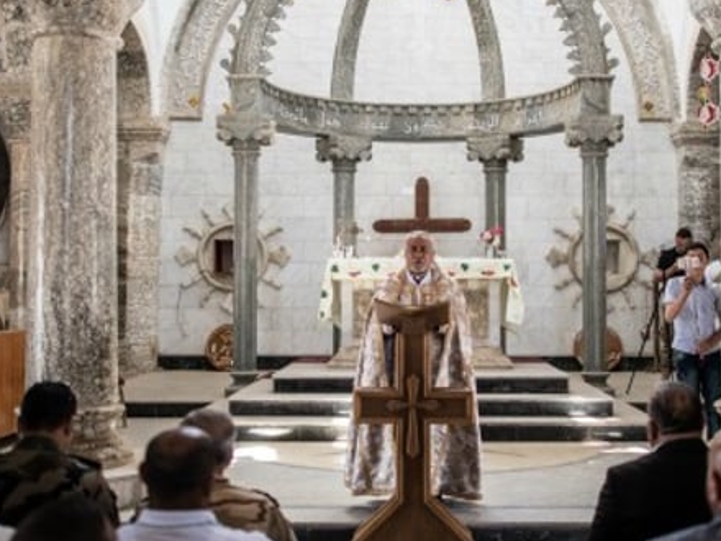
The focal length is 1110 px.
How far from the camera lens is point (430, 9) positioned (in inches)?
675

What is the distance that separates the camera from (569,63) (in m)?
16.9

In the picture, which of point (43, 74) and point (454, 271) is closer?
point (43, 74)

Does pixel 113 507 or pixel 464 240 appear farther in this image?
pixel 464 240

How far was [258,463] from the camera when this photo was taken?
8.22 meters

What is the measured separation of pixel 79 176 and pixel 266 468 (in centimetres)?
249

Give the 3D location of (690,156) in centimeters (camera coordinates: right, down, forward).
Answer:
(404, -139, 1348)

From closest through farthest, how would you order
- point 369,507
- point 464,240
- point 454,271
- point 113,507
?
point 113,507
point 369,507
point 454,271
point 464,240

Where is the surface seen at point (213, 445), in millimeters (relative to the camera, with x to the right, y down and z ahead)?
(-373, 445, 2849)

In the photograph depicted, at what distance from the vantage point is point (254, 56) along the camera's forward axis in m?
12.2

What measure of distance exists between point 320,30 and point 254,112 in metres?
5.01

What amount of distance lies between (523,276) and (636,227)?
1.79 meters

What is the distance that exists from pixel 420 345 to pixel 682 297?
337 cm

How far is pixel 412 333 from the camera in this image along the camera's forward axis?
5701 millimetres

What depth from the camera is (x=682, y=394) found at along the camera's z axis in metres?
3.66

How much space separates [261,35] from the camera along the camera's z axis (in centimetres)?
1219

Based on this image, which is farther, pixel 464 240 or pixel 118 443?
pixel 464 240

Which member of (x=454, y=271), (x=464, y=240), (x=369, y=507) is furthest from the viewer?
(x=464, y=240)

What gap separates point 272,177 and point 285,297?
1814 millimetres

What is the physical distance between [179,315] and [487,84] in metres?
5.59

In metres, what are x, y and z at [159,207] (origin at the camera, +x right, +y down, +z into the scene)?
(-2.59, -0.82, 14.39)

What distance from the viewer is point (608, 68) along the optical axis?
40.6 feet

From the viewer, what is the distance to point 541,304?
16454 mm
